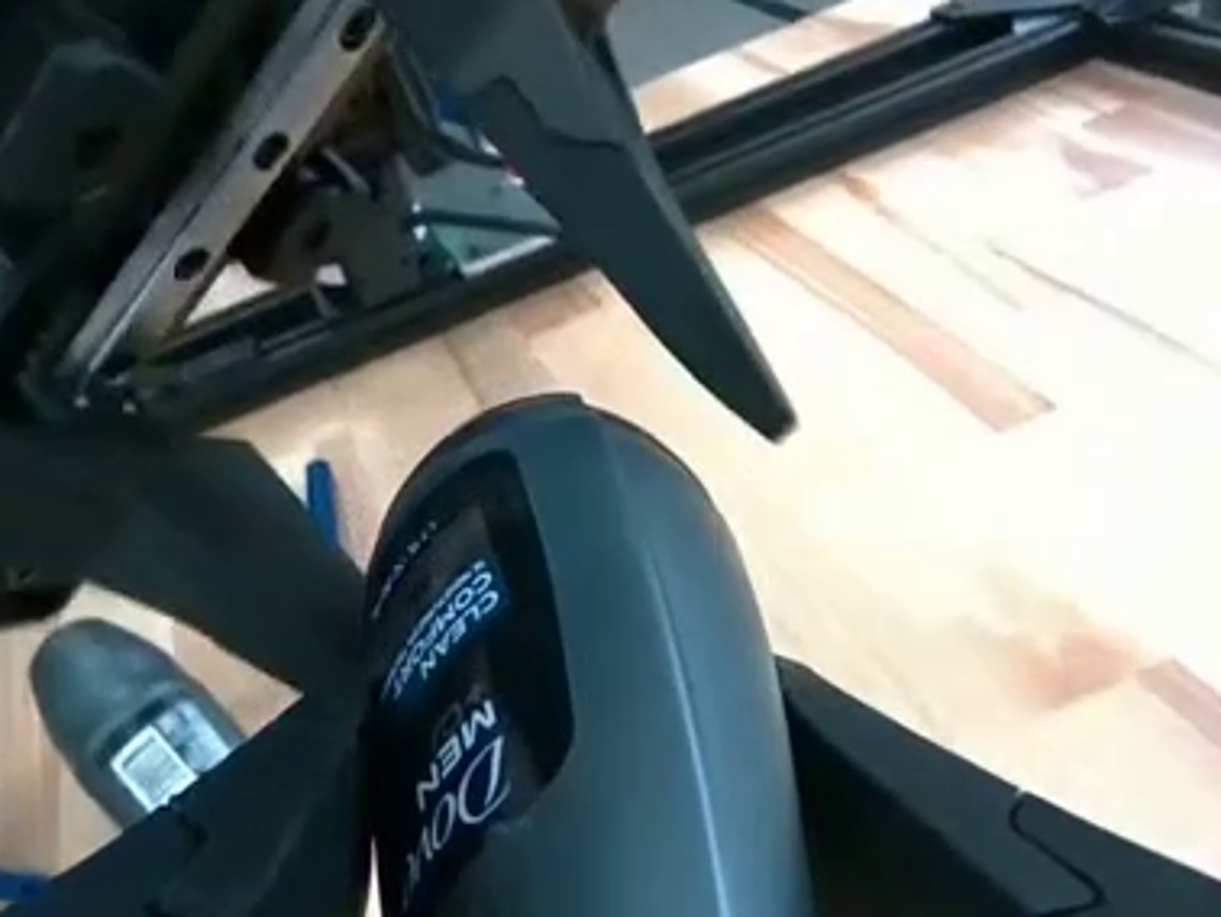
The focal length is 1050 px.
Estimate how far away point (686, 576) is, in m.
0.089
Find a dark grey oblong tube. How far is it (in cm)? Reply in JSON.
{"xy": [566, 783], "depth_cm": 7.6}
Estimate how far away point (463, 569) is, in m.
0.098
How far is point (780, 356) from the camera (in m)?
0.402
